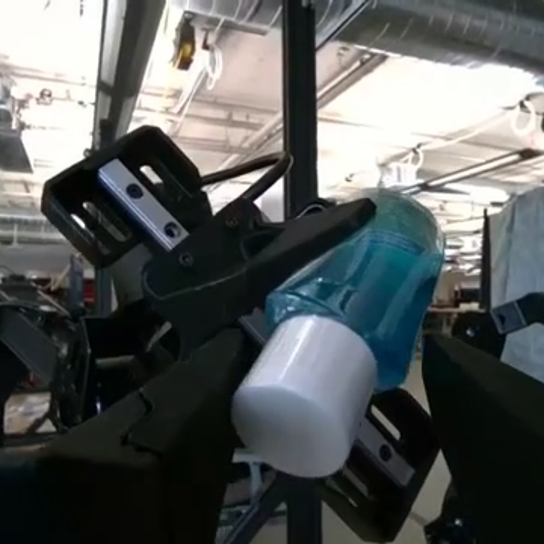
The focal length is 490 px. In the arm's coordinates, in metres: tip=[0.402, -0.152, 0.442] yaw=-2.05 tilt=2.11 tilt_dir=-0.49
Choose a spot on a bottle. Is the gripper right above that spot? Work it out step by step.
Bottle: pixel (342, 355)
Going straight down, the gripper lands at: (337, 361)
Offset right in the image ≈ -0.001 m
Offset up in the image ≈ -0.016 m
Image right, in the arm's axes = (cos(yaw), sin(yaw)) = (cos(-2.05), sin(-2.05)) = (-0.461, -0.887)
Image up, in the arm's axes = (-sin(yaw), cos(yaw)) = (0.887, -0.461)
Move = offset right * image right + offset up * image up = -0.001 * (-0.461, -0.887) + (-0.016) * (0.887, -0.461) = (-0.014, 0.008) m
New position = tip + move = (0.402, -0.152) + (-0.014, 0.008) = (0.388, -0.144) m
Distance to move = sqrt((-0.014)^2 + 0.008^2) = 0.016 m
Lined up (within 0.02 m)? 0.016 < 0.02, so yes
